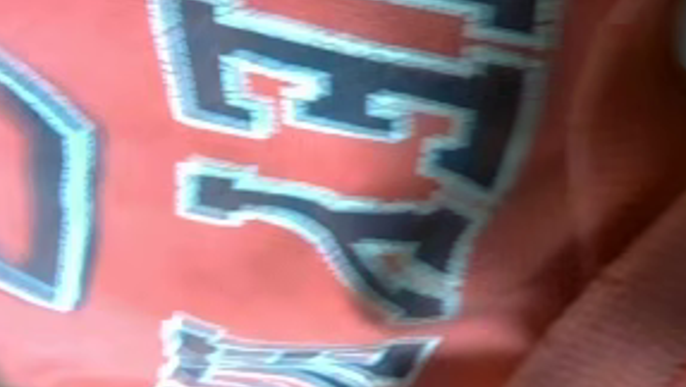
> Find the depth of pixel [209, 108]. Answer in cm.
about 10.2 centimeters
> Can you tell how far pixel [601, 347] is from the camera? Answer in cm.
about 8.6 centimeters
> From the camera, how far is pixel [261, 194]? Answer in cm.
about 10.8 centimeters
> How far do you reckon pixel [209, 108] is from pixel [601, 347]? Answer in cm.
about 5.6 centimeters
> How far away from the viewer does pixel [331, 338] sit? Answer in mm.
about 118 millimeters
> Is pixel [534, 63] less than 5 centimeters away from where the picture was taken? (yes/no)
no
